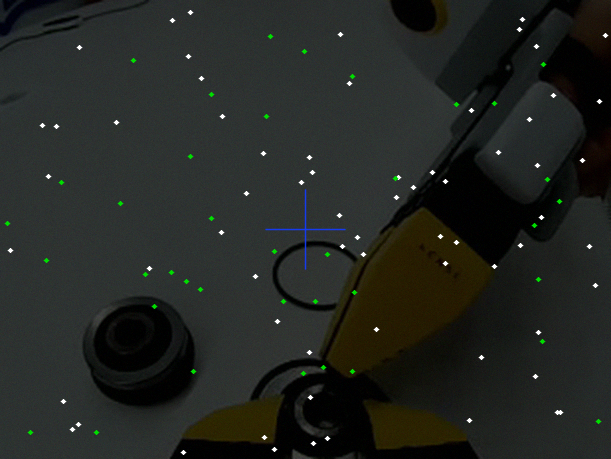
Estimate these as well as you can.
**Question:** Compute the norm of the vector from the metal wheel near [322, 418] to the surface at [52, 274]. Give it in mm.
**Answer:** The distance is about 155 millimetres.

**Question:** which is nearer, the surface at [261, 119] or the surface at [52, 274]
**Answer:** the surface at [52, 274]

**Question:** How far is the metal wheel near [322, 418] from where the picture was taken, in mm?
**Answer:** 129 millimetres, roughly.

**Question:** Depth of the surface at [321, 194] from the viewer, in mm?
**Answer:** Roughly 248 millimetres from the viewpoint.

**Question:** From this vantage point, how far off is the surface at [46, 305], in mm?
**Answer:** About 174 millimetres.

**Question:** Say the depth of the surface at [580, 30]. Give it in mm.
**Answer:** The surface at [580, 30] sits about 113 millimetres away.

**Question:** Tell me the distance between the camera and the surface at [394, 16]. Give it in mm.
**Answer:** Around 155 millimetres.

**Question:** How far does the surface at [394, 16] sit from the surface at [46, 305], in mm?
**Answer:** The distance is about 207 millimetres.

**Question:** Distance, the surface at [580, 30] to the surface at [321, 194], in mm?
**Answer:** Around 168 millimetres, point to point.

